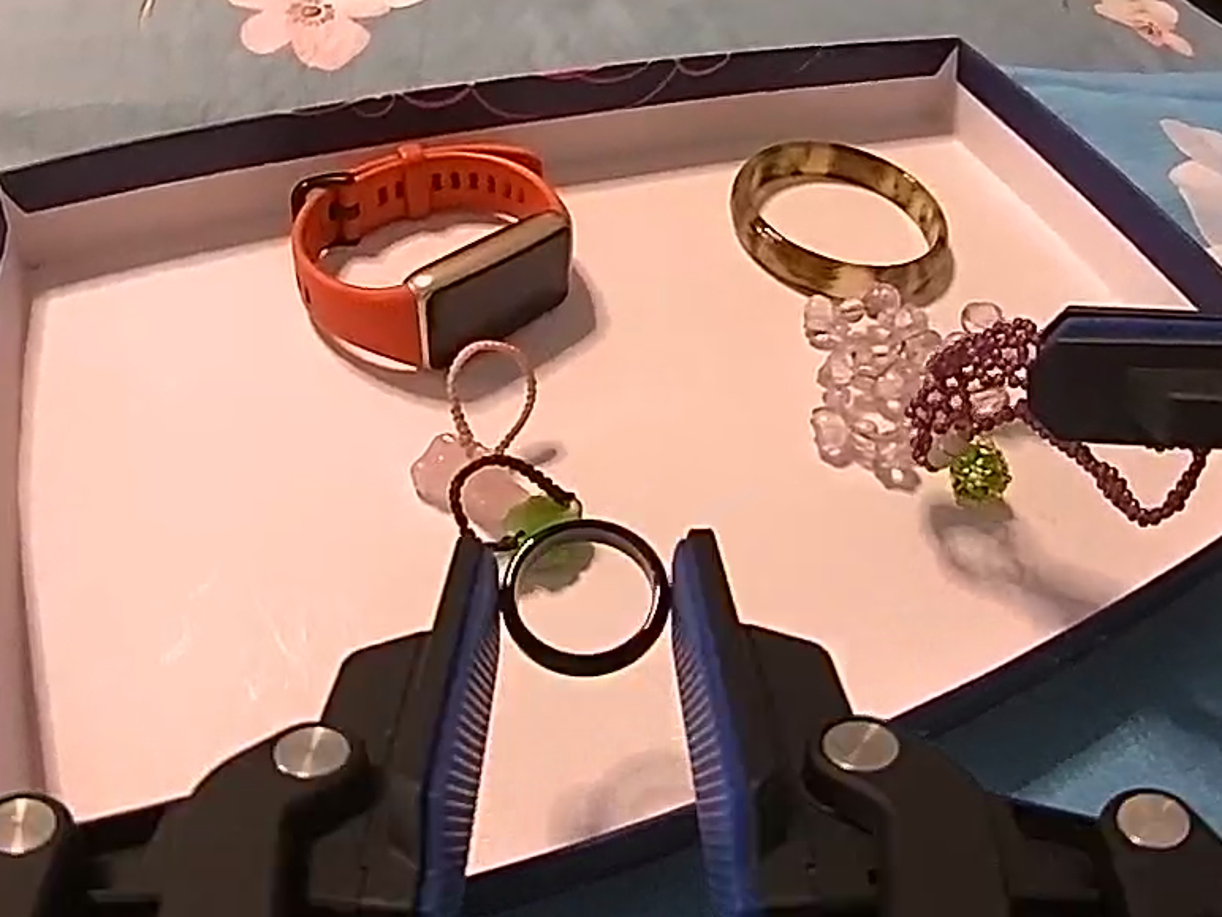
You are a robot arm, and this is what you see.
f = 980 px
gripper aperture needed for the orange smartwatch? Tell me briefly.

Around 2.5 inches across.

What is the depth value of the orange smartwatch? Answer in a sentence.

The depth is 8.3 inches.

